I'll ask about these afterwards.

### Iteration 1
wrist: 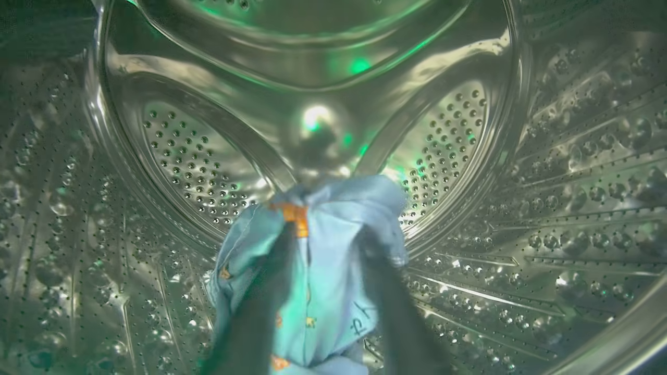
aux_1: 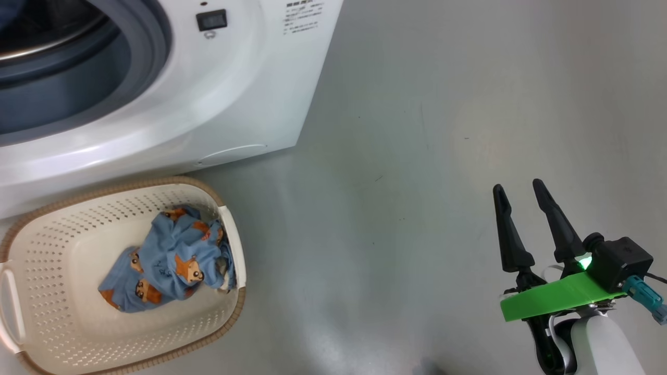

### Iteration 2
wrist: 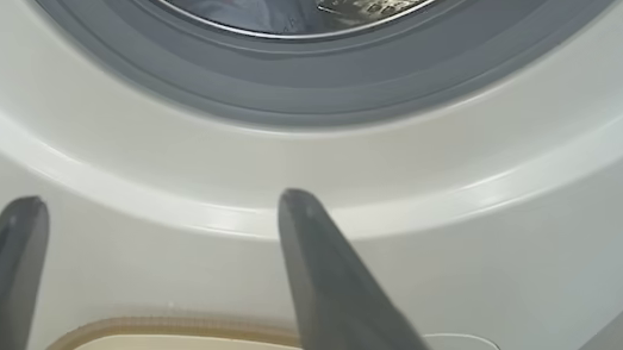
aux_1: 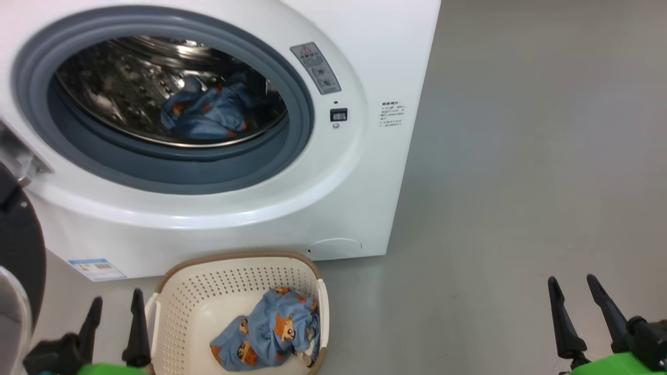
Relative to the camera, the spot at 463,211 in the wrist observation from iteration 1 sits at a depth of 0.357 m.
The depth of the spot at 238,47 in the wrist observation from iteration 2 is 0.334 m.
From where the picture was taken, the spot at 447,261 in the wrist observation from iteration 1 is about 0.355 m away.
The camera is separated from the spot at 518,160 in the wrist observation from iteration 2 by 0.376 m.
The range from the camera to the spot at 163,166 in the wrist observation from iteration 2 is 0.348 m.
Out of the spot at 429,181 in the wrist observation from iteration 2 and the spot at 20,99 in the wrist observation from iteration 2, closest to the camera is the spot at 20,99 in the wrist observation from iteration 2.
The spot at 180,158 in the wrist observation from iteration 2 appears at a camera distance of 0.348 m.
